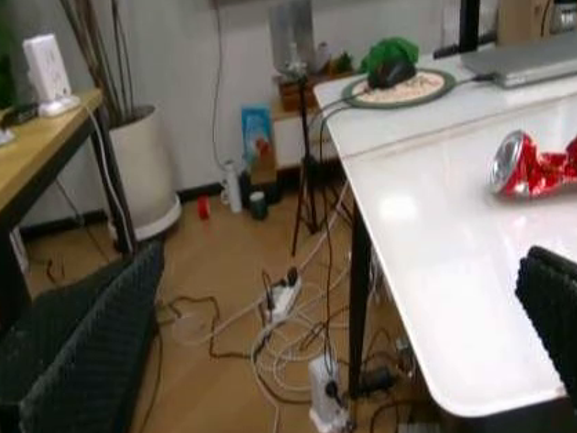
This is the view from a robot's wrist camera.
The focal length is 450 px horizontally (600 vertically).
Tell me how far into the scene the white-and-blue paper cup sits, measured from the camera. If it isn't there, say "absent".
absent
Depth-wise, the point at 189,253 or the crushed red can: which comes first? If it isn't there, say "absent".
the crushed red can
Looking at this photo, what's the depth of the point at 206,230?
2.4 metres
